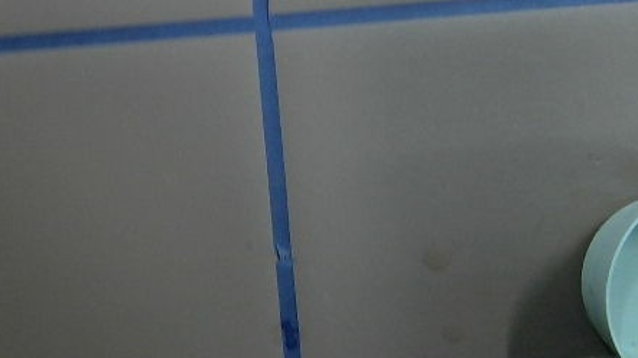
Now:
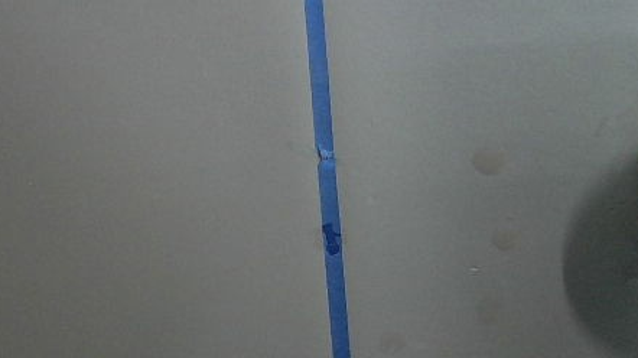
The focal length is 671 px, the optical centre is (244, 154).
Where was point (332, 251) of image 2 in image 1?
[291, 346]
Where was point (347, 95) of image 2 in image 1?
[303, 199]
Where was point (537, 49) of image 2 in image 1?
[478, 154]
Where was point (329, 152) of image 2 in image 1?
[287, 252]
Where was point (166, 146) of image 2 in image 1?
[130, 249]
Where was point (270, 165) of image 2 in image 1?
[231, 265]
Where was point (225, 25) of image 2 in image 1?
[187, 133]
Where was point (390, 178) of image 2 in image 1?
[345, 276]
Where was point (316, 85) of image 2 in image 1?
[274, 189]
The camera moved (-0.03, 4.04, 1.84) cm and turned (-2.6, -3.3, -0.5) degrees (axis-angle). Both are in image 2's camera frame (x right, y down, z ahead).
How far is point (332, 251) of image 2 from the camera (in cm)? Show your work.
Same point in image 1: (291, 346)
Lens distortion: small
With the camera's turn undone = (291, 346) rotated by (2.6, 3.3, 0.5) degrees = (328, 315)
Parallax in y = 315 − 251 = 64 px
Pixels from centre = 315 − 154 = 161 px
Depth = (focal length × move down − pixels from centre × move ahead) ÷ parallax = (671 × 4.04 − 161 × 1.84) ÷ 64 = (2710.84 − 296.24) ÷ 64 = 2414.6 ÷ 64 = 37.7 cm
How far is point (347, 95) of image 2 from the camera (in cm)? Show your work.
Same point in image 1: (303, 199)
Lens distortion: small
With the camera's turn undone = (303, 199) rotated by (2.6, 3.3, 0.5) degrees = (342, 169)
Parallax in y = 169 − 95 = 74 px
Pixels from centre = 169 − 154 = 15 px
Depth = (focal length × move down − pixels from centre × move ahead) ÷ parallax = (671 × 4.04 − 15 × 1.84) ÷ 74 = (2710.84 − 27.6) ÷ 74 = 2683.24 ÷ 74 = 36.3 cm
